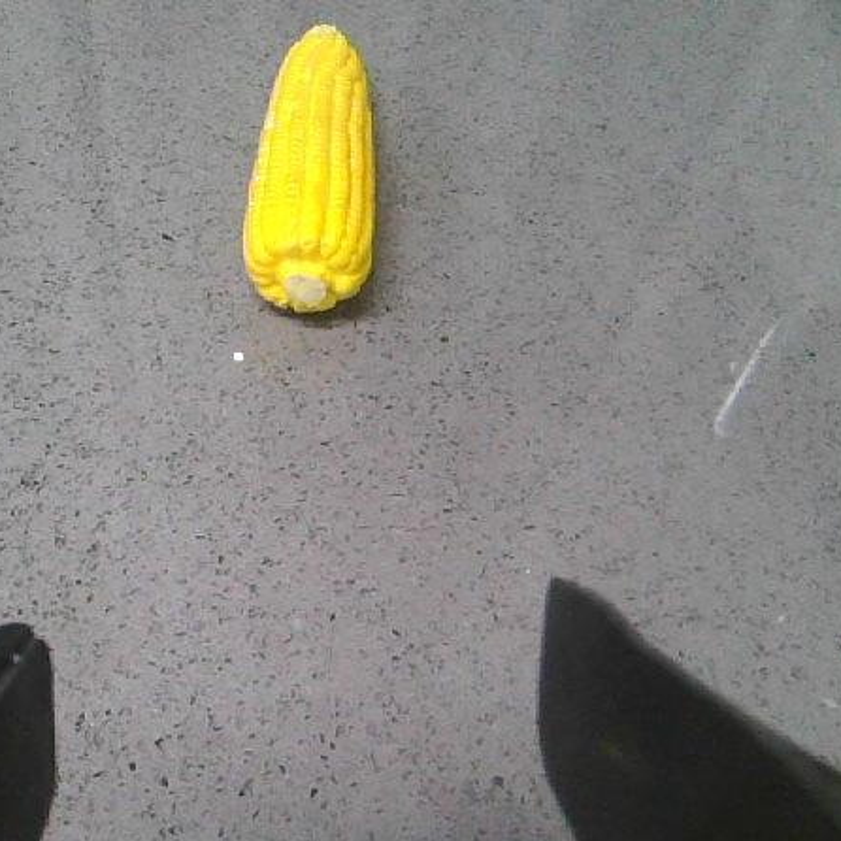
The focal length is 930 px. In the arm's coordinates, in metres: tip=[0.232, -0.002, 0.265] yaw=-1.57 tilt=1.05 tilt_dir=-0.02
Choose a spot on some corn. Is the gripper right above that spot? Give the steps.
Corn: at (310, 225)
Spot straight below the gripper: below the picture
Error right in the picture ~ 0.009 m
Error up in the picture ~ 0.229 m
Picture right, in the arm's axes = (cos(yaw), sin(yaw)) = (cos(-1.57), sin(-1.57)) = (0.001, -1.000)
Picture up, in the arm's axes = (-sin(yaw), cos(yaw)) = (1.000, 0.001)
Move = error right * picture right + error up * picture up = 0.009 * (0.001, -1.000) + 0.229 * (1.000, 0.001) = (0.229, -0.009) m
New position = tip + move = (0.232, -0.002) + (0.229, -0.009) = (0.461, -0.011) m
Length of the move = sqrt(0.229**2 + (-0.009)**2) = 0.229 m
Lined up (within 0.02 m)? 0.229 >= 0.02, so no
